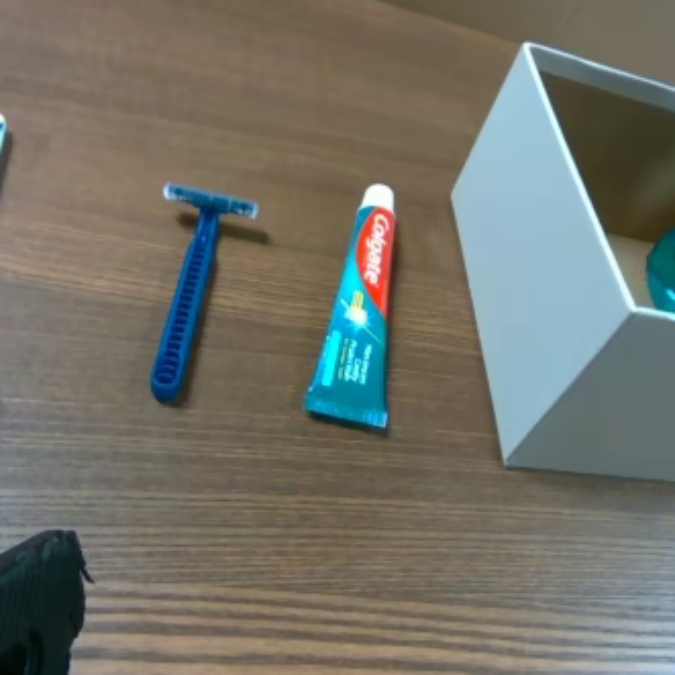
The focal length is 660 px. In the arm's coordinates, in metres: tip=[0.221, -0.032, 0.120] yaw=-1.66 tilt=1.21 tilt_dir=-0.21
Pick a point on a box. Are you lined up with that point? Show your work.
Box: at (641, 392)
Spot straight below the gripper: below the picture
Offset right in the picture ≈ 0.117 m
Offset up in the picture ≈ 0.112 m
Picture right, in the arm's axes = (cos(yaw), sin(yaw)) = (cos(-1.66), sin(-1.66)) = (-0.089, -0.996)
Picture up, in the arm's axes = (-sin(yaw), cos(yaw)) = (0.996, -0.089)
Move = offset right × picture right + offset up × picture up = 0.117 × (-0.089, -0.996) + 0.112 × (0.996, -0.089) = (0.101, -0.127) m
Goal = tip + move = (0.221, -0.032) + (0.101, -0.127) = (0.322, -0.159) m
Distance to move = √(0.101² + (-0.127)²) = 0.162 m
Lined up (within 0.02 m)? 0.162 ≥ 0.02, so no
